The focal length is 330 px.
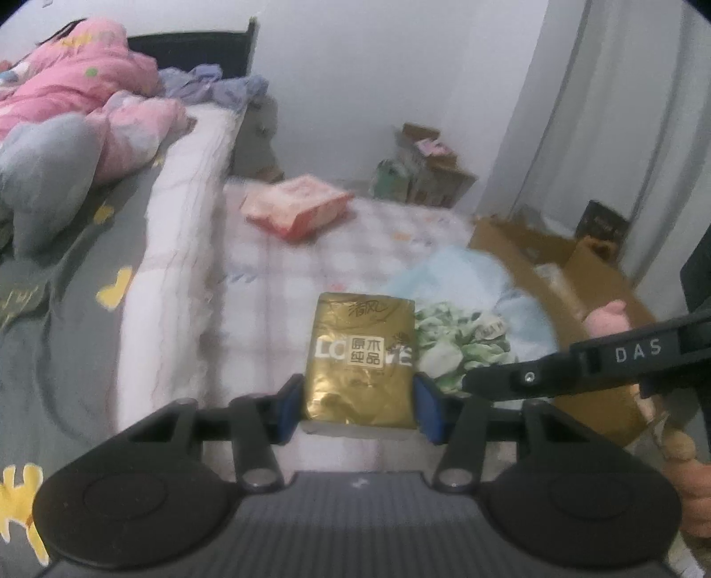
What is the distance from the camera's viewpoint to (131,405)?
0.586 ft

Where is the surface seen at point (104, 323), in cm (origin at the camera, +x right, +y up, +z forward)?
(-22.2, -1.7, 22.7)

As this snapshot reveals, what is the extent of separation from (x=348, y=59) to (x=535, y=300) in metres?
1.851

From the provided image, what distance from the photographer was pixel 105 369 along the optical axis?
18.9cm

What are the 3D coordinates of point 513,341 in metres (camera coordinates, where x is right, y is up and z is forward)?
(0.145, -0.036, 0.287)

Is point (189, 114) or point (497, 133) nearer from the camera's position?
point (189, 114)

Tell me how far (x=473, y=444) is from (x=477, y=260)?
1.069ft

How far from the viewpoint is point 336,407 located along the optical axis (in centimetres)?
12.1

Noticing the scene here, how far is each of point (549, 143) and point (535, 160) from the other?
13.9 cm

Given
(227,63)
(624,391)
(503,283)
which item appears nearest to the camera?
(624,391)

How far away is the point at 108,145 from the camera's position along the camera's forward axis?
15.28 inches

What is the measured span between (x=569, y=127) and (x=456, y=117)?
73.0 centimetres

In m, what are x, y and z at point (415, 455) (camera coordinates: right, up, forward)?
(0.048, -0.127, 0.254)

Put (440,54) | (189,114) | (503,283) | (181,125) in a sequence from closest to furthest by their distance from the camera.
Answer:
(503,283)
(181,125)
(189,114)
(440,54)

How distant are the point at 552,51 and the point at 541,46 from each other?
0.087 metres

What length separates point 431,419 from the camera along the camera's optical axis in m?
0.105

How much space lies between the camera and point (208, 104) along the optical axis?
3.629 feet

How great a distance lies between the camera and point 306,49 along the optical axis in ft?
4.726

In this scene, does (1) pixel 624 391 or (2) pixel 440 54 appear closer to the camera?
(1) pixel 624 391

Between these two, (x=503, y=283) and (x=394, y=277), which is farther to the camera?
(x=394, y=277)

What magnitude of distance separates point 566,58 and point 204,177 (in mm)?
1934

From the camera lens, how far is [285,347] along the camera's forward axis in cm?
34.1

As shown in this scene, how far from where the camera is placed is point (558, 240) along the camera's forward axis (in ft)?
1.774
